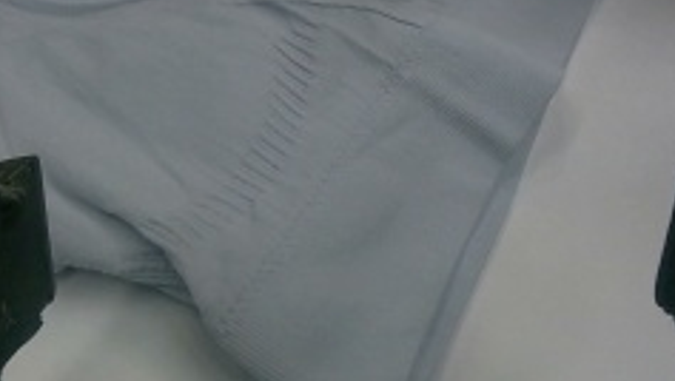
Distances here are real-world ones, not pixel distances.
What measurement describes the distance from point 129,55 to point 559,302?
0.183 m

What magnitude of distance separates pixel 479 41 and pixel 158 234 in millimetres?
149

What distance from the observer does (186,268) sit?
0.621 ft

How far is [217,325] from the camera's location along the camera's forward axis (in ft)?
0.605

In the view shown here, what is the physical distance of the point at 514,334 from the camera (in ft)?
0.702

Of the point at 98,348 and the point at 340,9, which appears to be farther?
the point at 340,9

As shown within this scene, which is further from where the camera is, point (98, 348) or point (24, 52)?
point (24, 52)

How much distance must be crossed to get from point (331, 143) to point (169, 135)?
60mm

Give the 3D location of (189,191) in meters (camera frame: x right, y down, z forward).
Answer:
(-0.051, 0.000, 0.209)

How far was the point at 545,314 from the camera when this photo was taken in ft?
0.716

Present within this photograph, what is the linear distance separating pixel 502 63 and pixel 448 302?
10.0cm

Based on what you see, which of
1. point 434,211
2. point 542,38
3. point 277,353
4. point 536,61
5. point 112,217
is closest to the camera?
point 277,353

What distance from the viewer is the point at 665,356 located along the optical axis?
0.688ft

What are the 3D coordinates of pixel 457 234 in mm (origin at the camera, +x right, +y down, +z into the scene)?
(44, 16, 234)

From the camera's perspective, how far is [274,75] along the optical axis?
0.772 ft

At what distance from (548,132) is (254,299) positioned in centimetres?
15.1

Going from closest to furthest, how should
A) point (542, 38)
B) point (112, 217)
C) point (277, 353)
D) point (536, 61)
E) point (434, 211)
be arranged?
1. point (277, 353)
2. point (112, 217)
3. point (434, 211)
4. point (536, 61)
5. point (542, 38)

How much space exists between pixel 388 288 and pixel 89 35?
153 millimetres

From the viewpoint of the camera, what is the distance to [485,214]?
0.243 meters

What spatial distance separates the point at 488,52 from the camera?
0.252 meters

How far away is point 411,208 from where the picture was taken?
0.231 m

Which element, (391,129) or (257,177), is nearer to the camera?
(257,177)

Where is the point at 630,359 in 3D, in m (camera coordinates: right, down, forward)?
(0.094, 0.055, 0.209)
